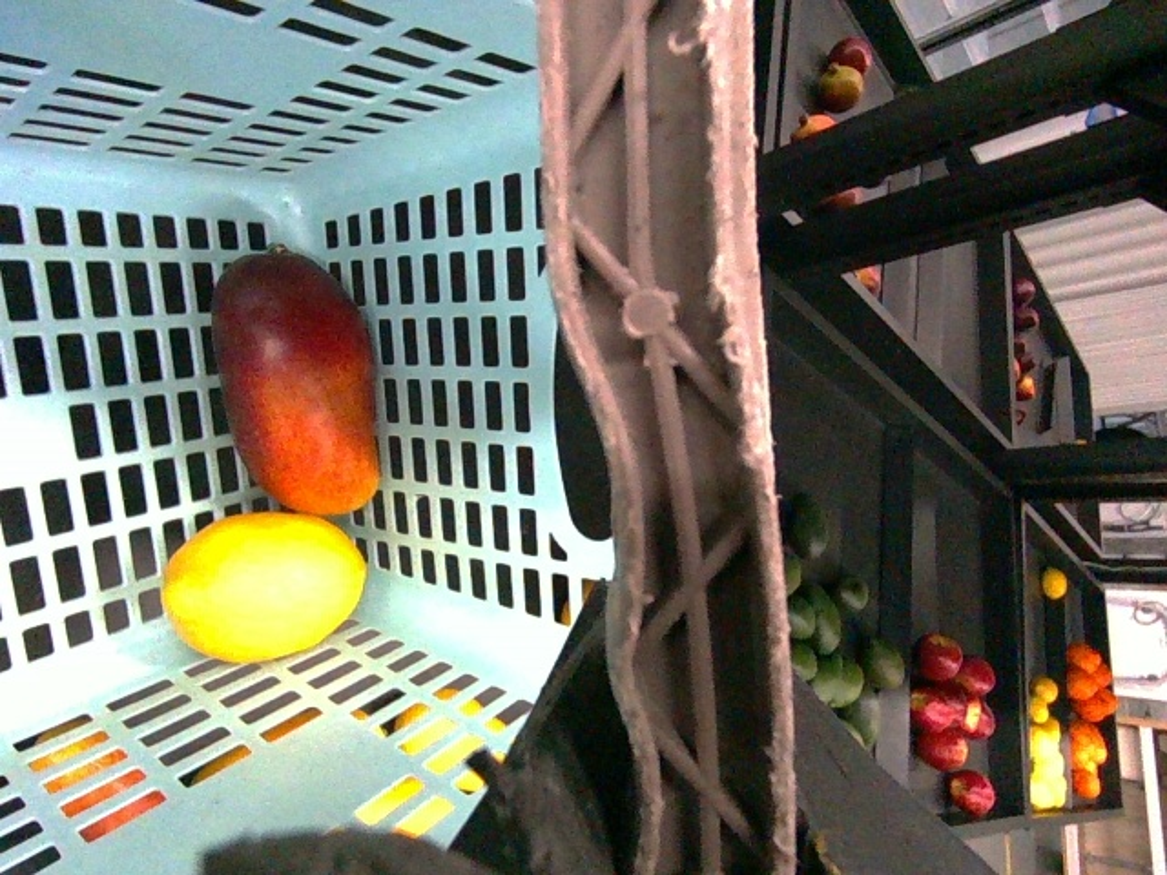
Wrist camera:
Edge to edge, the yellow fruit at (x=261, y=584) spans 0.077 m.
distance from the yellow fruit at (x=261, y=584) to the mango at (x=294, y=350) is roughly 0.093 m
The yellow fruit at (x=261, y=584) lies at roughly 0.286 m from the camera.
